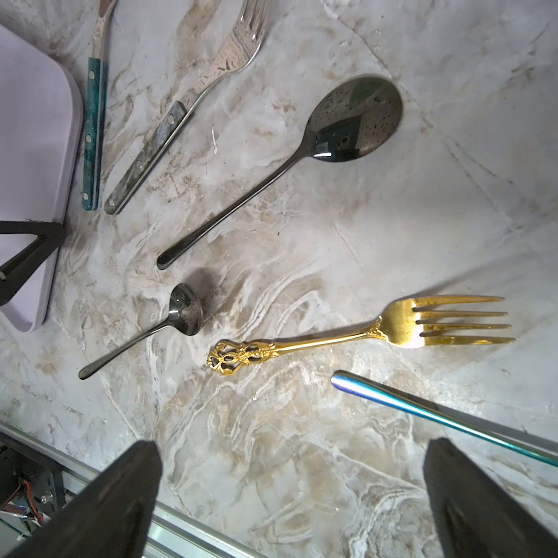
Input: Which is closer to the robot gripper's fingertips: the rainbow-tinted spoon at 482,428, or the gold fork at 395,327? Return JSON.
Output: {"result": "gold fork"}
Input: Does pushing the gripper 20 centimeters ahead make its fingertips undershoot the large black spoon at 318,144? Return JSON.
Output: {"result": false}
Input: quick check: gripper to the left of the large black spoon at 318,144? Return JSON.
Output: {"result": true}
Input: Compared to the large black spoon at 318,144, does the smaller black spoon at 182,308 lie to the left or the right in this wrist-camera image? Return JSON.
Output: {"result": "left"}
Input: To steer the gripper toward the large black spoon at 318,144, which vertical direction in the image is correct? Return JSON.
Output: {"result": "up"}
